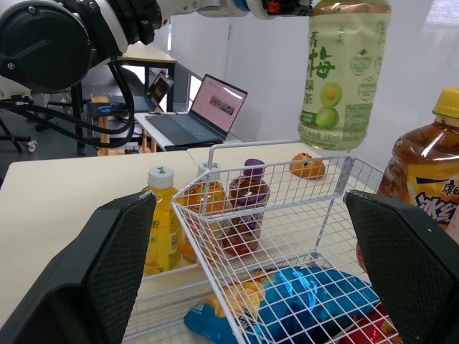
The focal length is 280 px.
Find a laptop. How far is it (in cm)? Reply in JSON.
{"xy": [219, 100], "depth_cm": 119.5}
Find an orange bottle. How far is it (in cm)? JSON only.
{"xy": [421, 173], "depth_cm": 18.9}
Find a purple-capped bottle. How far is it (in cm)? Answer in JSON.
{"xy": [247, 191], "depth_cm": 39.3}
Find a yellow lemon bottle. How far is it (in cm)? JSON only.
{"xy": [165, 245], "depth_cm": 35.2}
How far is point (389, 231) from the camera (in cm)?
7.7
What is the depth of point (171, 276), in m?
0.387
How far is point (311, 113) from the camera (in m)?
0.232
